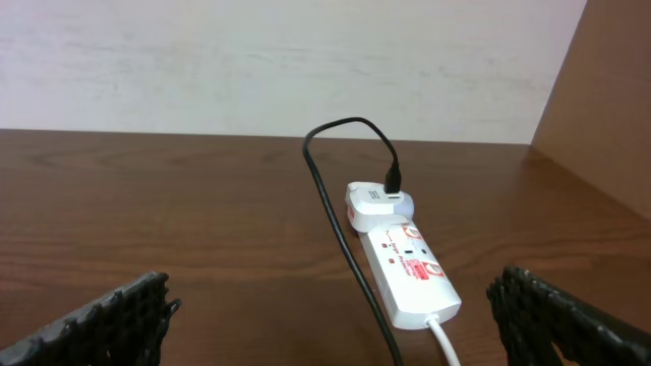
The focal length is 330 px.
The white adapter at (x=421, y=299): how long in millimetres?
156 mm
